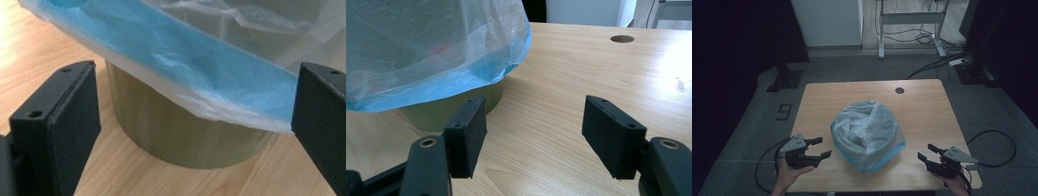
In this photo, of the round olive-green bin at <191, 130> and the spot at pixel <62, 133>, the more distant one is the round olive-green bin at <191, 130>.
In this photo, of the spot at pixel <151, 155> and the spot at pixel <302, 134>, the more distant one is the spot at pixel <151, 155>.
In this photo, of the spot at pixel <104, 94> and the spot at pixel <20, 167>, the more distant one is the spot at pixel <104, 94>.
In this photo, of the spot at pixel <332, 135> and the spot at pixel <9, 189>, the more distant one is the spot at pixel <332, 135>.
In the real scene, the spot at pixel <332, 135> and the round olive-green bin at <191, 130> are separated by one hundred thirty-nine millimetres, point to point.
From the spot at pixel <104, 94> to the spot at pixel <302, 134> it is two hundred thirty-six millimetres.
